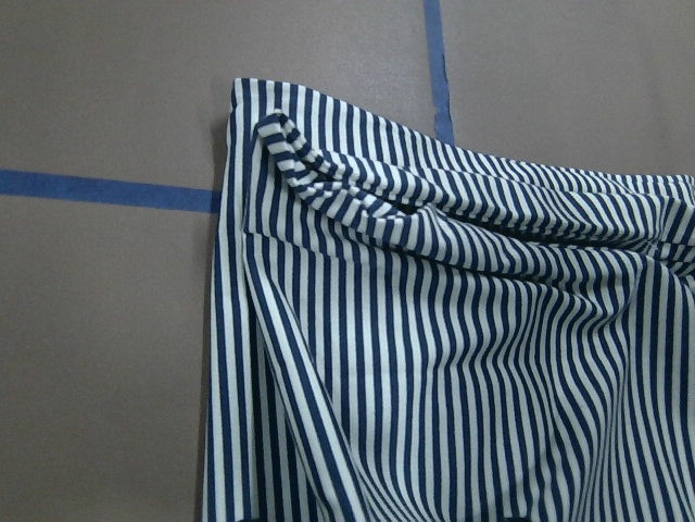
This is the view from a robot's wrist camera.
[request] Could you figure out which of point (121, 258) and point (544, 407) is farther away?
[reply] Point (544, 407)
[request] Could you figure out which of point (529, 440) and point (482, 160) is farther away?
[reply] Point (482, 160)
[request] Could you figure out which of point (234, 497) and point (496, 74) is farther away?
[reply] Point (496, 74)
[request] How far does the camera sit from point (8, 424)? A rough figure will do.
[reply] 17 cm
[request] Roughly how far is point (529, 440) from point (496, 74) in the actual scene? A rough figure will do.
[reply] 19 cm
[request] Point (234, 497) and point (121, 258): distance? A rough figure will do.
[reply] 10 cm
